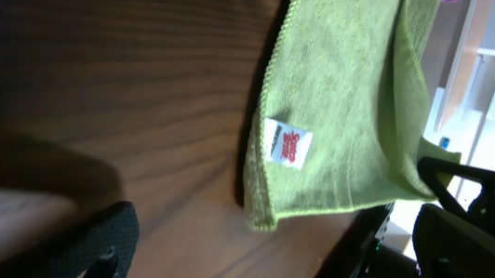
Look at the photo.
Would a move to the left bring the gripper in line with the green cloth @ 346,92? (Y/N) N
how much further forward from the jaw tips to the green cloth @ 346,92 15.7 centimeters
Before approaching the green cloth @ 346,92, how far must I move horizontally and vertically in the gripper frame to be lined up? 6.0 centimeters right / 2.2 centimeters down
